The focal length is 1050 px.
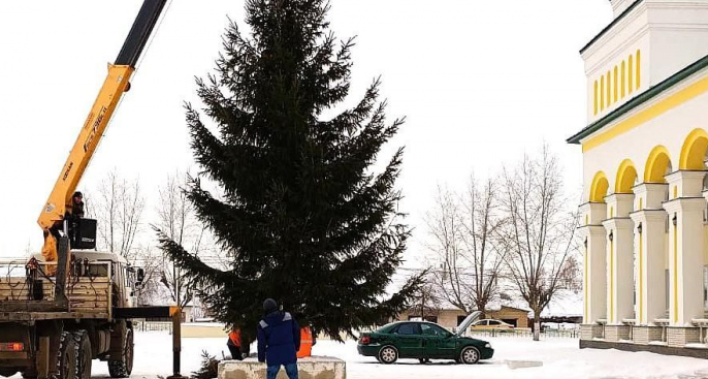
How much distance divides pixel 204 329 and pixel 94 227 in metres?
41.4

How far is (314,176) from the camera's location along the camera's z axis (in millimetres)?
18854

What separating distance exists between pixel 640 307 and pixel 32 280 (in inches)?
850

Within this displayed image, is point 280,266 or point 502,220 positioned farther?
point 502,220

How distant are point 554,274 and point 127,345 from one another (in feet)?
140

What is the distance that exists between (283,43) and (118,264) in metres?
6.54

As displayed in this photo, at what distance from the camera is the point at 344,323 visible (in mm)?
19132

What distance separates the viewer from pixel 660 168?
34.3 meters

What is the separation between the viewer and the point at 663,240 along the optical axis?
3453 cm

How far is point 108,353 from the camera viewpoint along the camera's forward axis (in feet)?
76.5

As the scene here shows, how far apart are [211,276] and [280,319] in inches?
162

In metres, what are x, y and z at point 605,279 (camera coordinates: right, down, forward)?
(9.88, 3.53, 41.07)

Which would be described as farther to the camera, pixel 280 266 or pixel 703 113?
pixel 703 113

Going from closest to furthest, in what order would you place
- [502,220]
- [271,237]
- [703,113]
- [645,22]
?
[271,237] < [703,113] < [645,22] < [502,220]

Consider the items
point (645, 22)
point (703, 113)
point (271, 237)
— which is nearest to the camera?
point (271, 237)

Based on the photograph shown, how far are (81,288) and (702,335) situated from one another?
61.6 ft

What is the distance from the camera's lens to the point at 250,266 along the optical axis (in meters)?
19.3

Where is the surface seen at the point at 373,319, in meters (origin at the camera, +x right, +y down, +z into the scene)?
(0.35, 2.39, 19.19)

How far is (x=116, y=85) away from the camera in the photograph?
69.0 ft

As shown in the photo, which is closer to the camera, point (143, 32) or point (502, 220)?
point (143, 32)

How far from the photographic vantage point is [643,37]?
3577 centimetres

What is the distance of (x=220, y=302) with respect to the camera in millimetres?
19435

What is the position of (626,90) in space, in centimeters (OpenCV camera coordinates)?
(981, -356, 3762)
